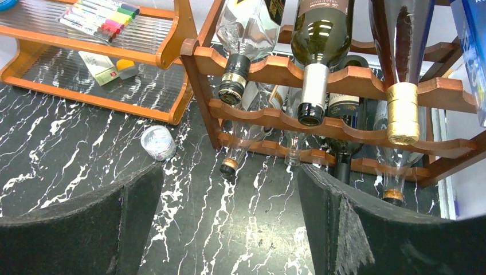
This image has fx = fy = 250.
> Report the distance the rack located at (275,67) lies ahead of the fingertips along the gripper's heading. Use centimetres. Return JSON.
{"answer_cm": 17.5}
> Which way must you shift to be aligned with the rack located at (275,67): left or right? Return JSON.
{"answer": "right"}
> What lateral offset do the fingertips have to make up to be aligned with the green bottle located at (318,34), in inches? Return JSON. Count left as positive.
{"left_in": -3.9}
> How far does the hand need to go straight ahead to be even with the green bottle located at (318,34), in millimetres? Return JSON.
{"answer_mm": 194}
